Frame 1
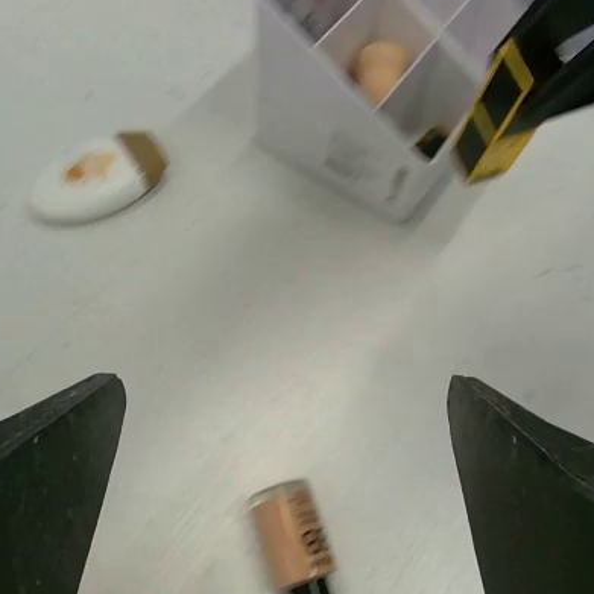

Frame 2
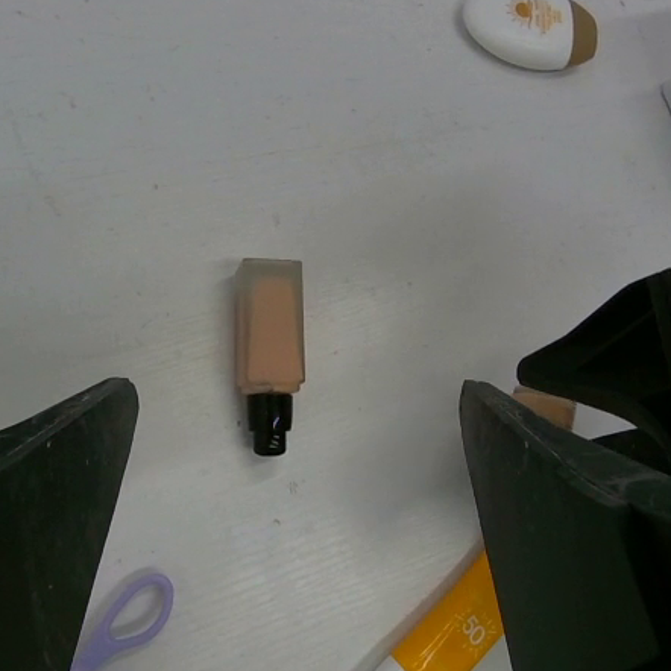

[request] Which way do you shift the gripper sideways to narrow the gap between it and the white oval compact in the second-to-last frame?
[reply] left
